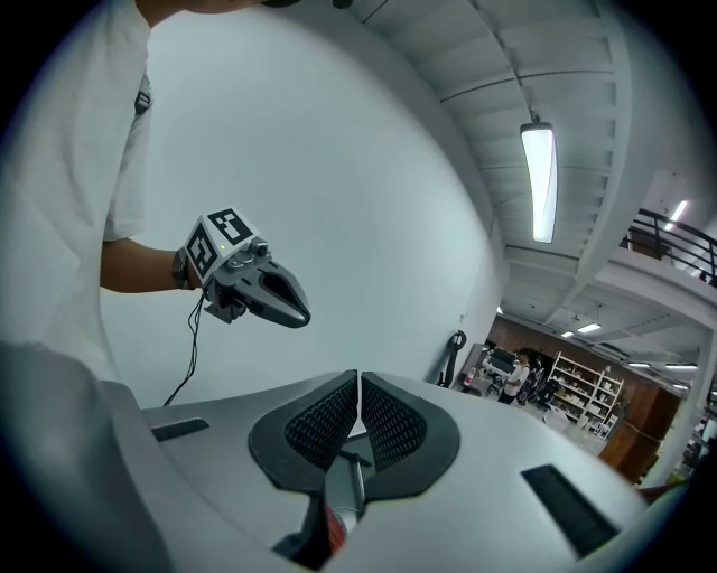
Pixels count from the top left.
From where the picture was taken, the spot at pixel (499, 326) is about 547.4 cm away.
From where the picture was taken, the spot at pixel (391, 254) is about 80.8 cm away.
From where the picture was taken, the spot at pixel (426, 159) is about 77.0 cm away.
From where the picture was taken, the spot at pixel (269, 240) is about 49.7 cm away.
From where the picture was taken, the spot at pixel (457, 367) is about 207.5 cm away.
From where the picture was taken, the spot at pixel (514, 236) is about 178.6 cm away.
